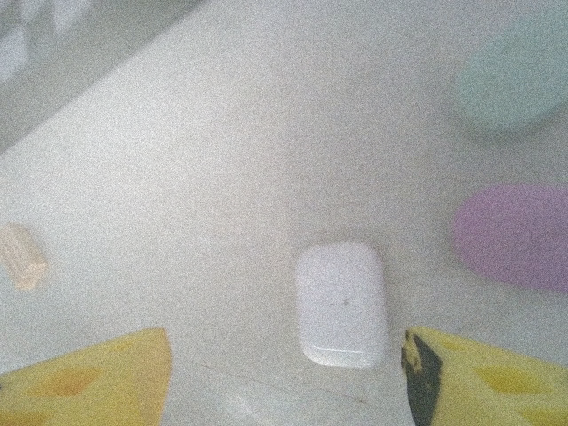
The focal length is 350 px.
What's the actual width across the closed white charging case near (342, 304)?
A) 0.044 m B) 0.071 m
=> A) 0.044 m
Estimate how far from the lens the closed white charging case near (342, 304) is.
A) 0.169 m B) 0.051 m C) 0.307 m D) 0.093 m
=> A) 0.169 m
